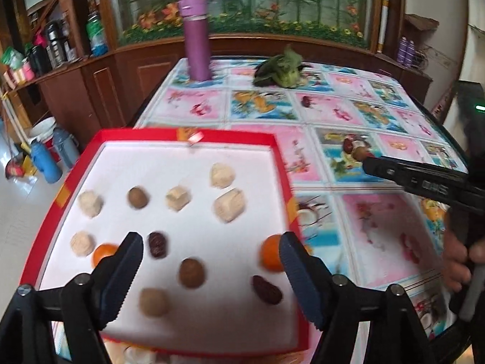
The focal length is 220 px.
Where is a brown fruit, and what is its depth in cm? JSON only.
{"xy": [191, 272], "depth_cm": 16.4}
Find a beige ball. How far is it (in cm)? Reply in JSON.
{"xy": [154, 302], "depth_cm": 15.1}
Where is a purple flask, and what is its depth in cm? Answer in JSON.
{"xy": [197, 43], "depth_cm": 44.5}
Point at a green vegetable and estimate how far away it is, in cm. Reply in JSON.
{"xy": [280, 72], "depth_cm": 43.7}
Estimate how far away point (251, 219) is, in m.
0.224
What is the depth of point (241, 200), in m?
0.215
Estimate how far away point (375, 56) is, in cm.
100.8
